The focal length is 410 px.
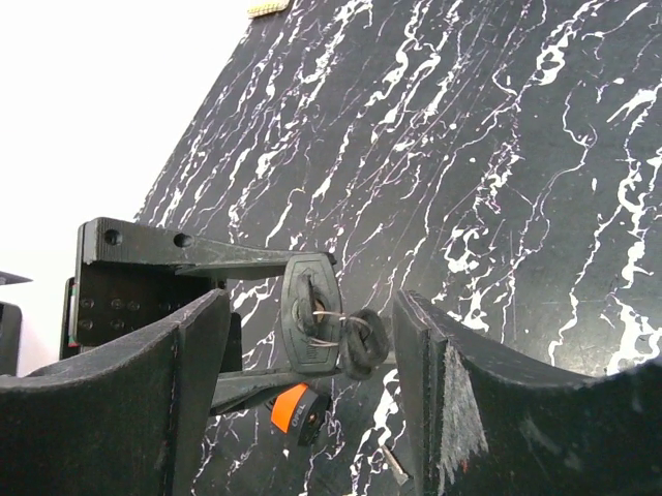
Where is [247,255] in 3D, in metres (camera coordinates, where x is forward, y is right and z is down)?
(0.214, -0.044, 0.002)

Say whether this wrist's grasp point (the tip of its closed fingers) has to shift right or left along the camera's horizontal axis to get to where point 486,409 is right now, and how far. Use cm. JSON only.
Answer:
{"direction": "right", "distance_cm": 3.3}

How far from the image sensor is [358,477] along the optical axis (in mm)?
319

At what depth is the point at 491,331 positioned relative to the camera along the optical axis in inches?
12.06

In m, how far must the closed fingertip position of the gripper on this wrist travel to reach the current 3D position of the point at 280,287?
0.300

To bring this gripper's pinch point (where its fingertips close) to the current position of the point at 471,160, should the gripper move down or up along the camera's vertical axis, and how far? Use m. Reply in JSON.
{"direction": "up", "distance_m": 0.101}

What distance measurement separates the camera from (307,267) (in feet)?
0.652

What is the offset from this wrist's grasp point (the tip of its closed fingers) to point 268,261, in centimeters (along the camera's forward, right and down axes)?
(6.5, -2.5, -1.1)

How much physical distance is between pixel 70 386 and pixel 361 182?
1.309 ft

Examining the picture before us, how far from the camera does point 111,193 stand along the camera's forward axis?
689 millimetres

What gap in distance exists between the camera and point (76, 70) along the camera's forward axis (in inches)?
23.64

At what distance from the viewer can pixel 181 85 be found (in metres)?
0.711

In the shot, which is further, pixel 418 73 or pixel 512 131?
pixel 418 73

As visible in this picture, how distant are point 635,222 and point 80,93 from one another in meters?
0.718

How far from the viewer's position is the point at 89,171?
0.655m

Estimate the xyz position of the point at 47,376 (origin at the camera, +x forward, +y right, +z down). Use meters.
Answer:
(0.068, -0.048, 0.021)

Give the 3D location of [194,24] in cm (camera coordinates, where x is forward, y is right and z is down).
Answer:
(69.4, -23.6, -39.3)

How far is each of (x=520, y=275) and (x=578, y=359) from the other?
0.232ft

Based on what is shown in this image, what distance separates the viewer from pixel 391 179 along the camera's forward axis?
417mm

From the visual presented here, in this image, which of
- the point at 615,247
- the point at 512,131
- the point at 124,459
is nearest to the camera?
the point at 124,459

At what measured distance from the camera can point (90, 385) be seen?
6.0 centimetres

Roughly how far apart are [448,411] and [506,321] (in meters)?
0.244

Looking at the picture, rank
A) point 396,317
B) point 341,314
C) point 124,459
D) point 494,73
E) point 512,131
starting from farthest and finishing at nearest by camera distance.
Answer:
point 494,73 > point 512,131 > point 341,314 > point 396,317 > point 124,459

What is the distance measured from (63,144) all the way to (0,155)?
80 mm

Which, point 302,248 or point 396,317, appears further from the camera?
point 302,248

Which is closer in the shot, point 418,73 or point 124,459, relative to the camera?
point 124,459

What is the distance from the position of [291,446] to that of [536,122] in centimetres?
36.0
